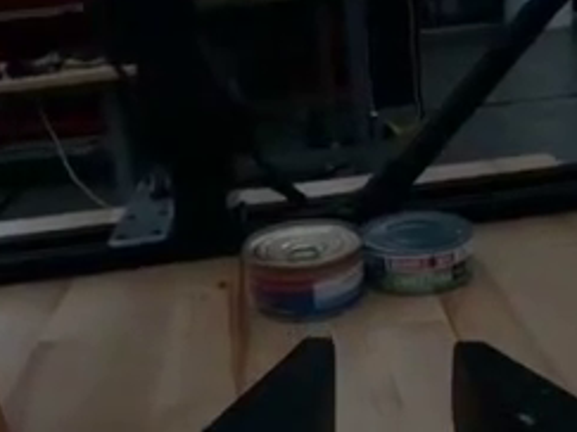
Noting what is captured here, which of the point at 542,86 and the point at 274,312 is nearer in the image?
the point at 274,312

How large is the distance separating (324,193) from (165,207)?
14.8 cm

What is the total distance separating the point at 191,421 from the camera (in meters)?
0.42

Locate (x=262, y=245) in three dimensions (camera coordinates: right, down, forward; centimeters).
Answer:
(-1.7, 2.1, 53.8)

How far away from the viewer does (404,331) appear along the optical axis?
1.592 ft

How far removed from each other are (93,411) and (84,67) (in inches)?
106.33

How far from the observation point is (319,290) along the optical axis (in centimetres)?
51.1

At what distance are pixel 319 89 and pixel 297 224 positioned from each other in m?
2.90

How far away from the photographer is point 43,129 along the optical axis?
347.9 cm

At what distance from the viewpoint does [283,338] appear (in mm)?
496

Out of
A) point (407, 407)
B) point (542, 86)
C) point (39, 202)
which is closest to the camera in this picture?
point (407, 407)

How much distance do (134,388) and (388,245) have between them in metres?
0.20

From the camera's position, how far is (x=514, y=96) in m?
3.86

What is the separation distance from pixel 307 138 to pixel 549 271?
293.8cm

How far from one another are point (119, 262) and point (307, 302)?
20.7cm

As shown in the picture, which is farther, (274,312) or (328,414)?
(274,312)

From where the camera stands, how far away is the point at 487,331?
0.47 m

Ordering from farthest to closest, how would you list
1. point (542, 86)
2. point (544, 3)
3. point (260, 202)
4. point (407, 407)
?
point (542, 86), point (260, 202), point (544, 3), point (407, 407)

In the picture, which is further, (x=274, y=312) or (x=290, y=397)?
(x=274, y=312)

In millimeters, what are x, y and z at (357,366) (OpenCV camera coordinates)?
(41, 89, 451)

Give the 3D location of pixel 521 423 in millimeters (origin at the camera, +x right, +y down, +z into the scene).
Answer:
(24, 21, 77)

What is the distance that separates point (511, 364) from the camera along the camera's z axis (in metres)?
0.10

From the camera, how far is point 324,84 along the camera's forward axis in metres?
3.40
